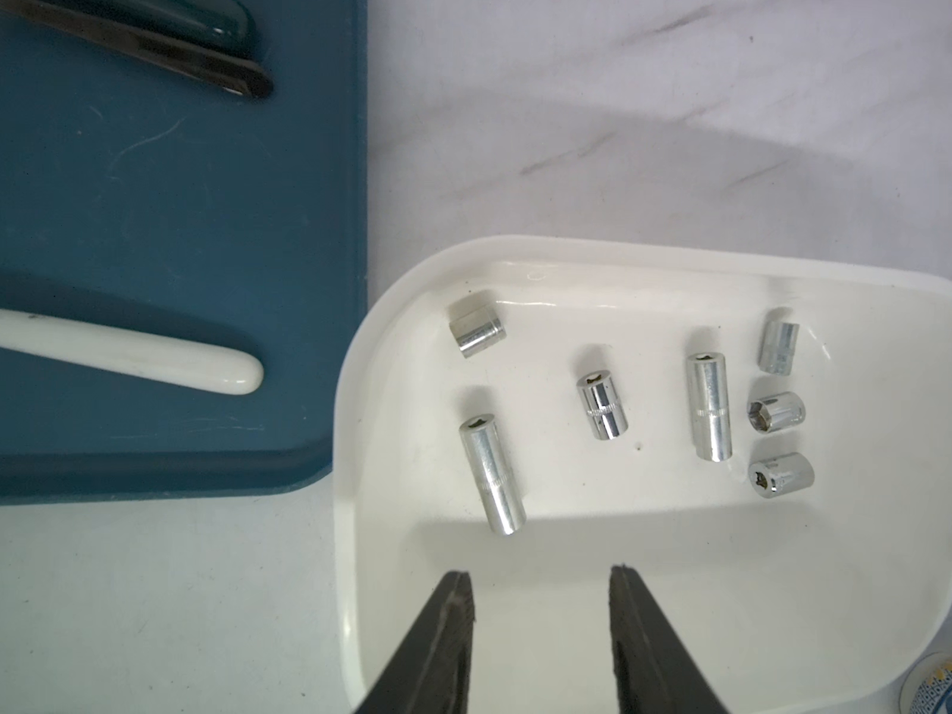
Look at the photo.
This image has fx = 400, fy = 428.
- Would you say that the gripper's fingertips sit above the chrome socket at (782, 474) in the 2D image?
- No
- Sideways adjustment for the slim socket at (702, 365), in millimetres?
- Right 82 millimetres
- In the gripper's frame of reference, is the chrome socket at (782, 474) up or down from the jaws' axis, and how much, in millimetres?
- Down 52 millimetres
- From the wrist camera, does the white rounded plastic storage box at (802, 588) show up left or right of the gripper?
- Right
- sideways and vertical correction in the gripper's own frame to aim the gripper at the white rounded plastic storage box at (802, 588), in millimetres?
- Right 139 millimetres, down 101 millimetres
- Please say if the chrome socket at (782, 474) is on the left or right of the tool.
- Right
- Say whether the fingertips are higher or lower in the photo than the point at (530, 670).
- Higher
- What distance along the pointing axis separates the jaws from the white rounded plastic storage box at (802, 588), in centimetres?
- About 6.8 centimetres
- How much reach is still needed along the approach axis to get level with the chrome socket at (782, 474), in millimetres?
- About 91 millimetres
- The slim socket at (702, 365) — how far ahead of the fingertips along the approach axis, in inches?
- About 3.9 inches
